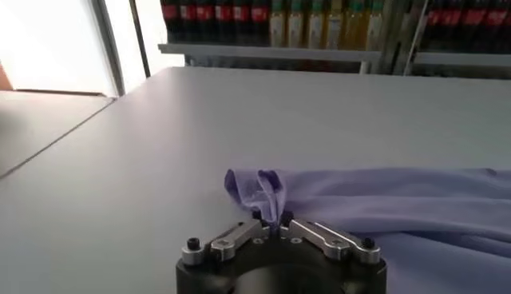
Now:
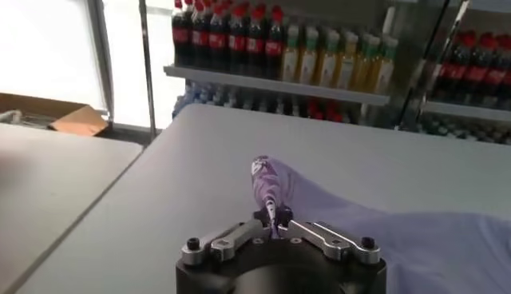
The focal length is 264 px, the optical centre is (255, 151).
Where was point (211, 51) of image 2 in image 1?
[199, 24]
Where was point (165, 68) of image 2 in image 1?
[159, 45]
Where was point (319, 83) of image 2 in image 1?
[308, 45]
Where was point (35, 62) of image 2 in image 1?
[50, 56]
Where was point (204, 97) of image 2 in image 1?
hidden
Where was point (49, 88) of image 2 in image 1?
[65, 80]
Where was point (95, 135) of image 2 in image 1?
hidden
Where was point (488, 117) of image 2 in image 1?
[489, 63]
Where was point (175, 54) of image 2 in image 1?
[167, 32]
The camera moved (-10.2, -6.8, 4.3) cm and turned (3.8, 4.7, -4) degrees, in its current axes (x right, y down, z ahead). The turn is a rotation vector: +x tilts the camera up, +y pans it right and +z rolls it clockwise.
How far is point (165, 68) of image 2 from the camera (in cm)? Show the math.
Match in image 1: (159, 45)
Lens distortion: small
Without the rotation = (159, 45) rotated by (-3.8, -4.7, 4) degrees = (144, 55)
Shift in x = 144 - 165 = -21 px
Pixels from centre = 144 - 255 = -111 px
Depth = (focal length × move right - pixels from centre × move ahead) / shift = (264 × (-10.2) - (-111) × 4.3) / (-21) = (-2692.8 - (-477.3)) / (-21) = -2215.5 / (-21) = 105.5 cm
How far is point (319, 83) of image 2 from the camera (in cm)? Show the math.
Match in image 1: (308, 45)
Lens distortion: small
Without the rotation = (308, 45) rotated by (-3.8, -4.7, 4) degrees = (291, 69)
Shift in x = 291 - 319 = -28 px
Pixels from centre = 291 - 255 = 36 px
Depth = (focal length × move right - pixels from centre × move ahead) / shift = (264 × (-10.2) - 36 × 4.3) / (-28) = (-2692.8 - 154.8) / (-28) = -2847.6 / (-28) = 101.7 cm
